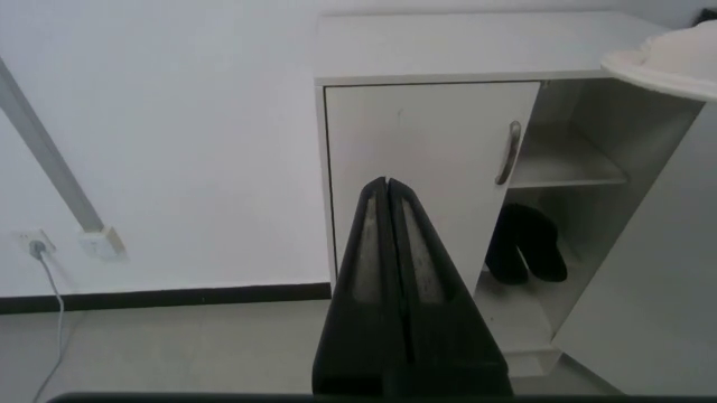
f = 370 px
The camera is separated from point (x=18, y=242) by 82 centimetres.
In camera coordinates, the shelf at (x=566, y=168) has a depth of 57 centimetres.
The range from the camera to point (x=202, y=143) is 68 centimetres.
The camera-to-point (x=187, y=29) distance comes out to 56 centimetres.
